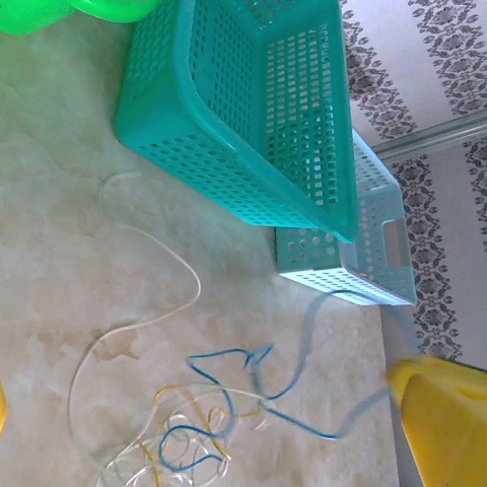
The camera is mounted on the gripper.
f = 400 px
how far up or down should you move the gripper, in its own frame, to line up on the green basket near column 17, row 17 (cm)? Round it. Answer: You'd move 9 centimetres up.
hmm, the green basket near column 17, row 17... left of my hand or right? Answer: I'd say left.
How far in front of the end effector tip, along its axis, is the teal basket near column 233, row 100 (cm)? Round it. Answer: 41 centimetres more.
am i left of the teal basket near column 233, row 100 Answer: yes
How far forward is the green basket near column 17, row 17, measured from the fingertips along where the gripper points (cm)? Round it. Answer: Around 19 centimetres forward.
